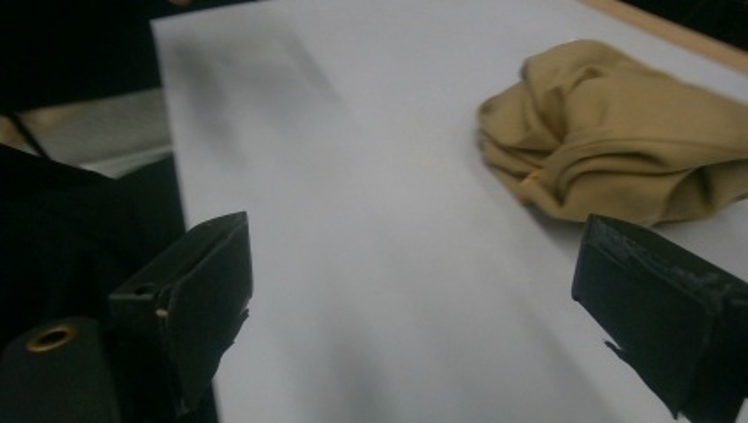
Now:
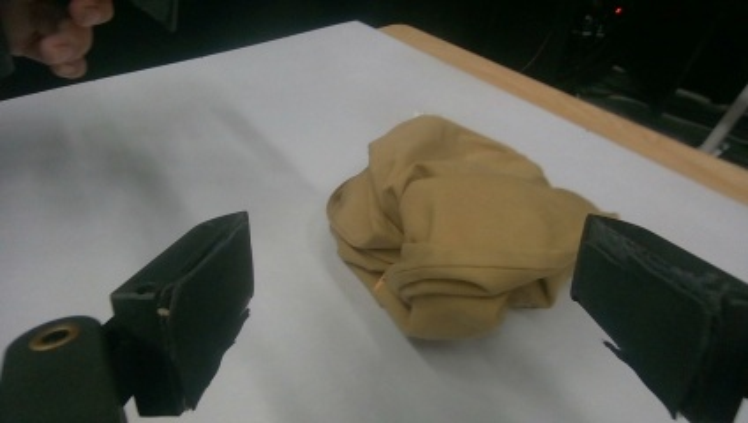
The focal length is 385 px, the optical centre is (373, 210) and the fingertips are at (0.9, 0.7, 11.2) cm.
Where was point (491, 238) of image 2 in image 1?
[672, 124]
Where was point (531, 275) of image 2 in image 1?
[720, 155]
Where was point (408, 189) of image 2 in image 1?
[579, 86]
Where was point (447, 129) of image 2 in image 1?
[608, 50]
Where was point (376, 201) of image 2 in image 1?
[534, 105]
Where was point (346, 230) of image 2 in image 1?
[498, 132]
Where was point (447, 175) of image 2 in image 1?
[620, 76]
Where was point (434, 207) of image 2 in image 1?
[609, 99]
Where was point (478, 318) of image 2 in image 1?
[647, 197]
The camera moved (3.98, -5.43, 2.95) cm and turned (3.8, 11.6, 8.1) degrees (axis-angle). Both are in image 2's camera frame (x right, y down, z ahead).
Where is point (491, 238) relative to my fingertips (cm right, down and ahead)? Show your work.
Same point in image 1: (672, 124)
Lens distortion: small
Corrected for the turn = (672, 124) rotated by (-3.8, -11.6, -8.1) degrees = (549, 128)
Disparity in y = 128 - 238 = -110 px
Pixels from centre = 128 - 210 = -82 px
Depth = (focal length × move down - pixels from centre × move ahead) / disparity = (385 × (-5.43) - (-82) × 2.95) / (-110) = (-2090.55 - (-241.9)) / (-110) = -1848.65 / (-110) = 16.8 cm
Right of the camera = (x - centre x) × depth / focal length = (491 - 373) × 16.8 / 385 = 5.1 cm
Down from the camera = (y - centre y) × depth / focal length = (238 - 210) × 16.8 / 385 = 1.2 cm
From the fingertips = (right, down, depth) - fingertips = (5.1, 1.2, 16.8) - (0.9, 0.7, 11.2) = (4.2, 0.5, 5.6) cm
Between the fingers? no
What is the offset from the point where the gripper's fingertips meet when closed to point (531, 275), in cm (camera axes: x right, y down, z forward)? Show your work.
Same point in image 1: (720, 155)
Lens distortion: small
Corrected for the turn = (720, 155) rotated by (-3.8, -11.6, -8.1) degrees = (589, 150)
Disparity in y = 150 - 275 = -125 px
Pixels from centre = 150 - 210 = -60 px
Depth = (focal length × move down - pixels from centre × move ahead) / disparity = (385 × (-5.43) - (-60) × 2.95) / (-125) = (-2090.55 - (-177)) / (-125) = -1913.55 / (-125) = 15.3 cm
Right of the camera = (x - centre x) × depth / focal length = (531 - 373) × 15.3 / 385 = 6.3 cm
Down from the camera = (y - centre y) × depth / focal length = (275 - 210) × 15.3 / 385 = 2.6 cm
From the fingertips = (right, down, depth) - fingertips = (6.3, 2.6, 15.3) - (0.9, 0.7, 11.2) = (5.4, 1.9, 4.1) cm
Between the fingers? no
